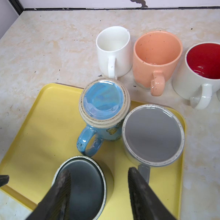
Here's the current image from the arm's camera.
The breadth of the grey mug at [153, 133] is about 7.6 cm.
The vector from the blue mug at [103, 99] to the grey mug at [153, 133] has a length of 8.5 cm.
